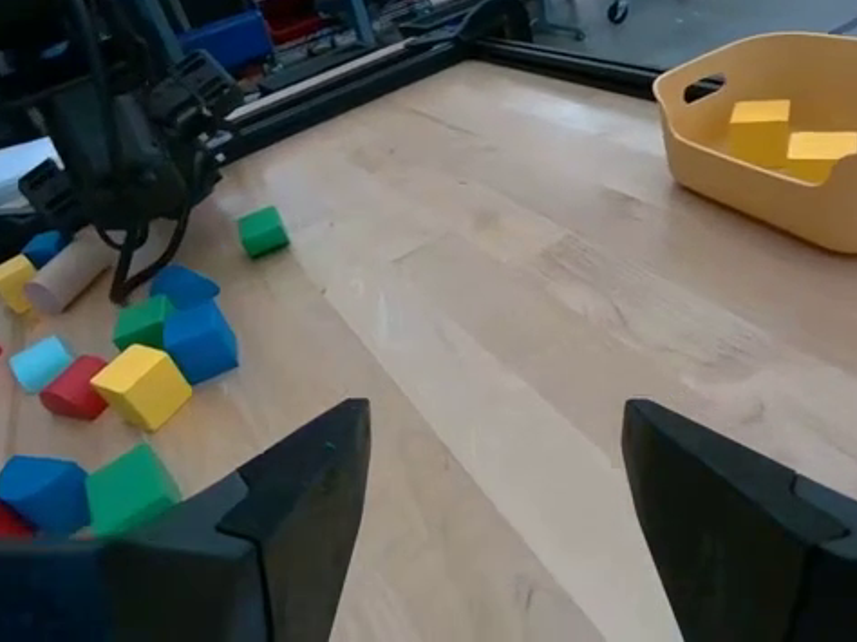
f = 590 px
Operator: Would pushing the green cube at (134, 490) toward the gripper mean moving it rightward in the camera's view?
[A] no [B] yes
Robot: B
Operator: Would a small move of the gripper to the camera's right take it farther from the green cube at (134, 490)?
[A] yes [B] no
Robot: A
